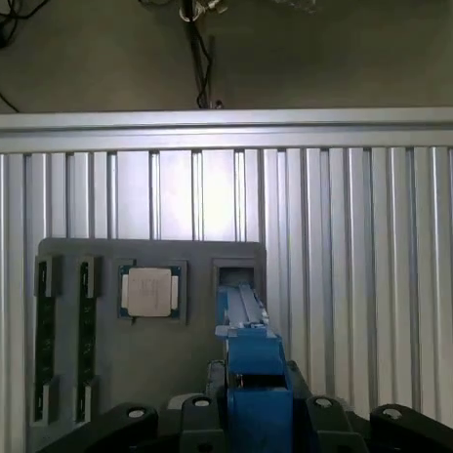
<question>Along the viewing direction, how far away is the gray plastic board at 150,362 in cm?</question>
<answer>about 34.2 cm</answer>
